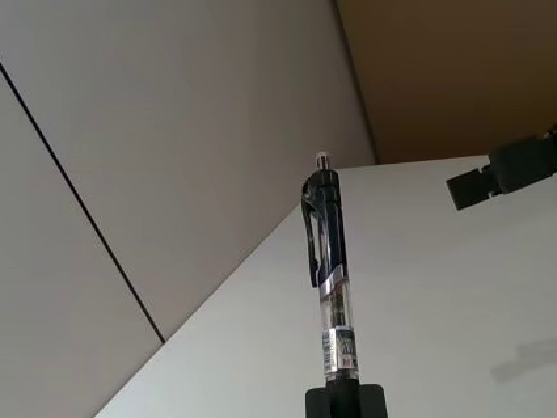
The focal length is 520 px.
Does pixel (91, 177) lie farther from the camera than pixel (536, 355)?
a: Yes
b: No
a
Please tell me whether pixel (68, 381) or pixel (198, 127) is farther from the camera.
a: pixel (68, 381)
b: pixel (198, 127)
b
Estimate the distance that separates pixel (174, 130) and pixel (228, 161).
a: 16.7 centimetres
b: 5.2 centimetres
c: 9.3 centimetres
c
the depth at pixel (228, 161)?
a: 117.8 centimetres
b: 68.1 centimetres
c: 39.3 centimetres
b
Is pixel (174, 130) at a shallower depth than pixel (30, 20)?
a: No
b: Yes
a
